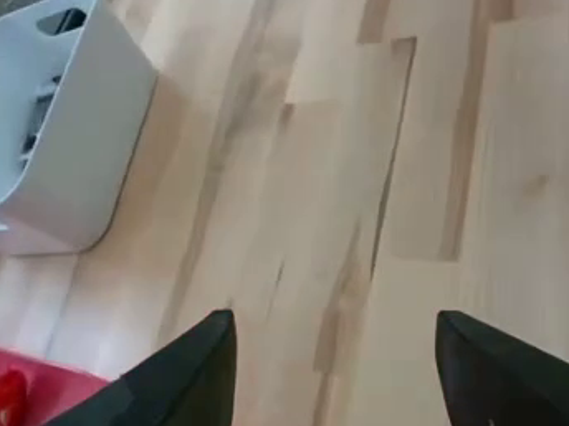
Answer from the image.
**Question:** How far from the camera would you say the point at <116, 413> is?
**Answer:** 6.3 centimeters, roughly.

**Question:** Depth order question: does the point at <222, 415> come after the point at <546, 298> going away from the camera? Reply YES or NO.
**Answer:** NO.

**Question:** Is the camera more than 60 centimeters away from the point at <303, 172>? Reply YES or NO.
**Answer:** NO.

